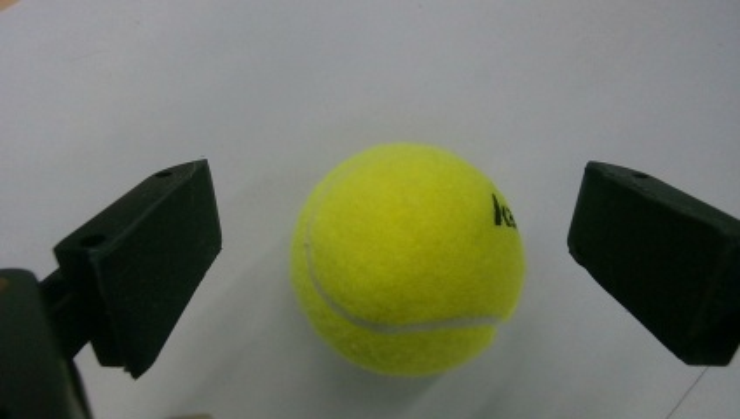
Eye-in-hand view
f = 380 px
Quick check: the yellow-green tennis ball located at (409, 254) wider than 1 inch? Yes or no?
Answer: Yes.
